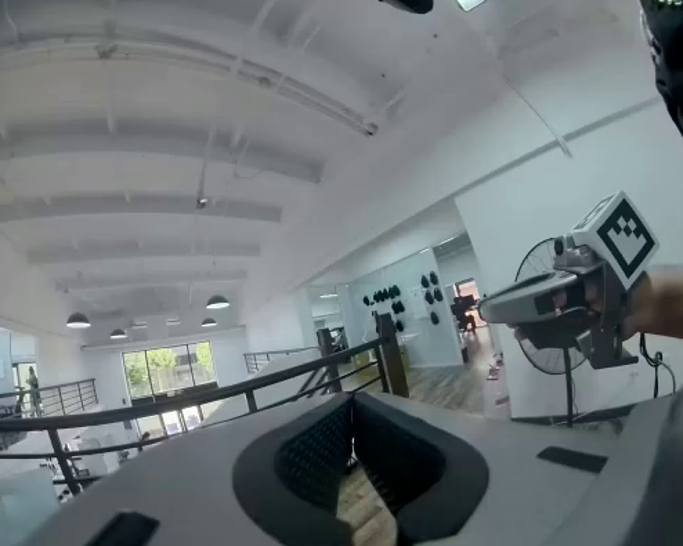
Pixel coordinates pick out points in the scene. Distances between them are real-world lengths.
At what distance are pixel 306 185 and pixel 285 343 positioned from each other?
3545mm

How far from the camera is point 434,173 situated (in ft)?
5.893

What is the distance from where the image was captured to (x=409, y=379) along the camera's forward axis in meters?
3.377

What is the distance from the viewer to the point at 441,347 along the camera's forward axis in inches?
142.35

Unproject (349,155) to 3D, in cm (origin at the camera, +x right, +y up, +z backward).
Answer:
(9.8, 161.5, -268.9)

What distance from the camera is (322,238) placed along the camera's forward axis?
3.226m

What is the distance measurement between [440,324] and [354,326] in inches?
85.28

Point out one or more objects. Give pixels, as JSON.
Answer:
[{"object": "black railing", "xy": [181, 408]}]

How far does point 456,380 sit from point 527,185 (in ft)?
8.980

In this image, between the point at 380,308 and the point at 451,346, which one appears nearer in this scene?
the point at 451,346

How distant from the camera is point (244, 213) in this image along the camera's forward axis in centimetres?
373.0

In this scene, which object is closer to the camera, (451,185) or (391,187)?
(451,185)

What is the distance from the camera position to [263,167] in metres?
2.616

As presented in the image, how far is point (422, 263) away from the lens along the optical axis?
3969 millimetres

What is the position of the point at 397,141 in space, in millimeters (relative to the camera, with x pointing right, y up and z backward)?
(610, 1473, -2103)

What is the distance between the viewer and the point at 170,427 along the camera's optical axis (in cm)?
500.2

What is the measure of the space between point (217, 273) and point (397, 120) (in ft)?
18.636

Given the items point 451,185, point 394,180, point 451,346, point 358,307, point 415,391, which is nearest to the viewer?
point 451,185
